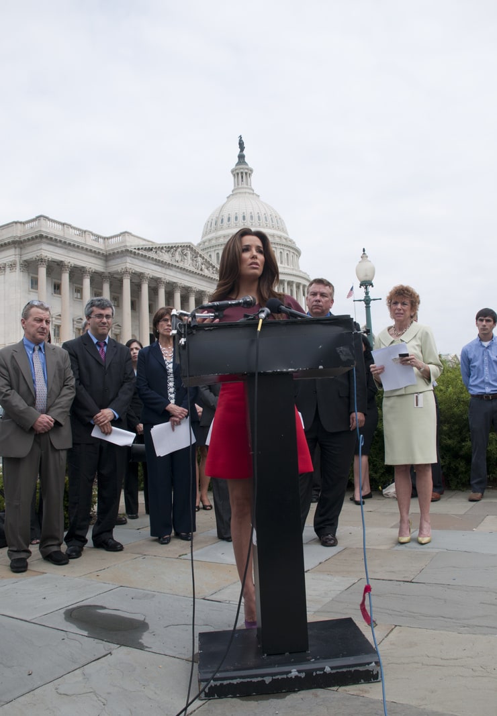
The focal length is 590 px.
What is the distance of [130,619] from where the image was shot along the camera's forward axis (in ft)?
11.4

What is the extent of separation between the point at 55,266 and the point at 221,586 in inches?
2557

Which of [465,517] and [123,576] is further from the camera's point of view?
[465,517]

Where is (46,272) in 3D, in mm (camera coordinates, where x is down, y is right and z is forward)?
(-8971, -21298, 62531)

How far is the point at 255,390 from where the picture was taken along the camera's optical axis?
8.66 ft

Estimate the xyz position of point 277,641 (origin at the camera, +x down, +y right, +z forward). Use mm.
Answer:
(1241, 128, 2604)

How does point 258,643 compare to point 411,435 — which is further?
point 411,435

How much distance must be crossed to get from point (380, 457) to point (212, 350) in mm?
6640

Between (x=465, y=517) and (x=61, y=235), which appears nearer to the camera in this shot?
(x=465, y=517)

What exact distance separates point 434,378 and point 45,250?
61.3m

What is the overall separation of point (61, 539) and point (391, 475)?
5214 millimetres

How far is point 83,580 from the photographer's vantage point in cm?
441

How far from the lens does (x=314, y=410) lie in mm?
5488

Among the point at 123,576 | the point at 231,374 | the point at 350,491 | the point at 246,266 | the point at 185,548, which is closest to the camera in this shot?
the point at 231,374

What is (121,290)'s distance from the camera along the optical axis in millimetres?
74000

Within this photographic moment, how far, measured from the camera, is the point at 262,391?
2709mm

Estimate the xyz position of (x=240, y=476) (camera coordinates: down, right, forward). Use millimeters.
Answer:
(606, -39, 3029)

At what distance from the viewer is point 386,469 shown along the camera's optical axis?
880 centimetres

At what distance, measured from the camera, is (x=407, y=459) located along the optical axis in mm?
5172

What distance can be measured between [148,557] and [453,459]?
5.05 m

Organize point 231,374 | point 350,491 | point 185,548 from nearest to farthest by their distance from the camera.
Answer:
point 231,374 < point 185,548 < point 350,491

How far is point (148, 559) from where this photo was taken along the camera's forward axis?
509 cm

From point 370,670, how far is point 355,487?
5490 mm
